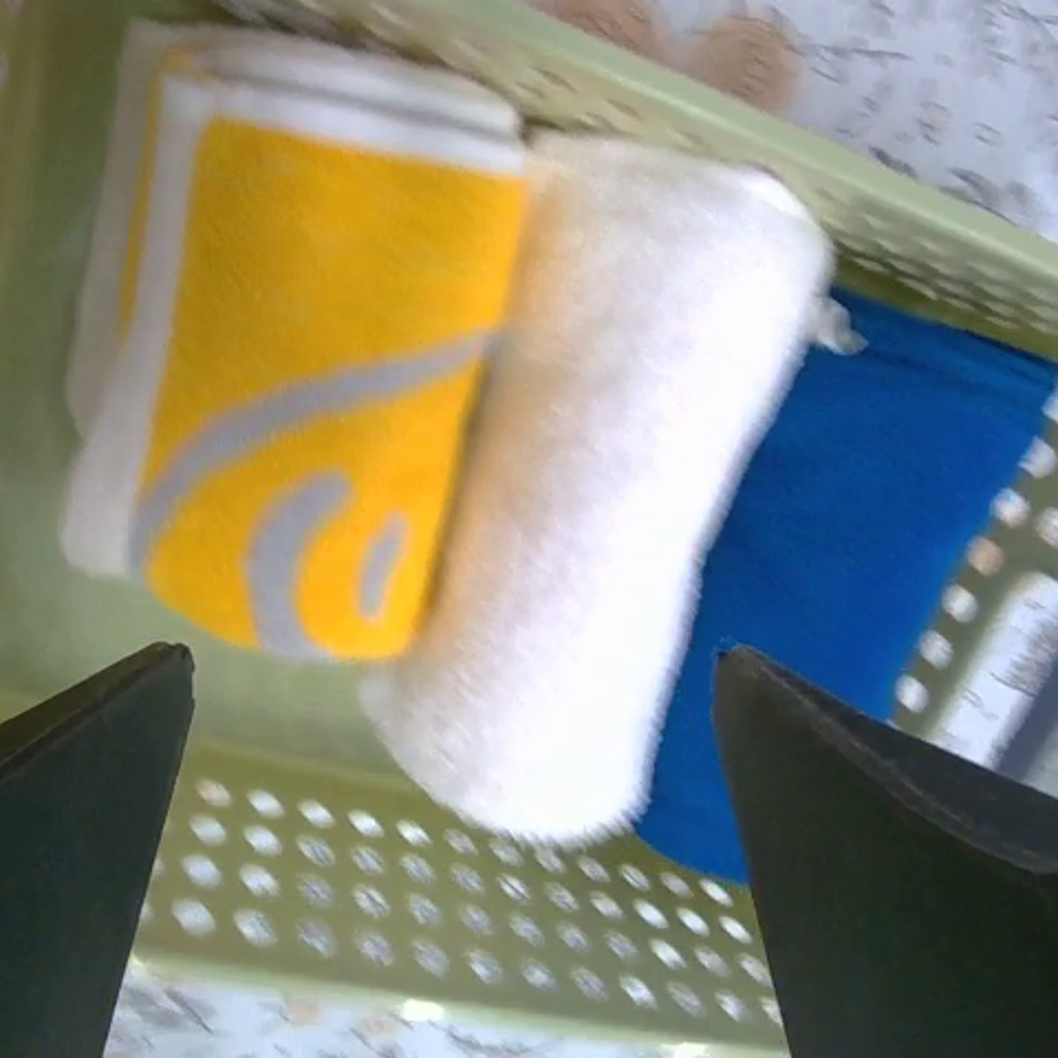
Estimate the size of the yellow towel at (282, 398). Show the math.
Physical span ~ 11.5 cm
Endpoints: (228, 639), (350, 102)
Apparent span = sqrt((350 - 228)**2 + (639 - 102)**2) = 551 px
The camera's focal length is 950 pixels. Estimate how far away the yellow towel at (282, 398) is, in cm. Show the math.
Depth = focal length * physical span / apparent span = 950 * 11.5 / 551 = 19.8 cm
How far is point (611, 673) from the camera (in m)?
0.220
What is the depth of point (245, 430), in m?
0.195
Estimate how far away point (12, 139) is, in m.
0.214
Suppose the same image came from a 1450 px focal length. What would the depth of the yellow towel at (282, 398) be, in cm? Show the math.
Depth = focal length * physical span / apparent span = 1450 * 11.5 / 551 = 30.3 cm
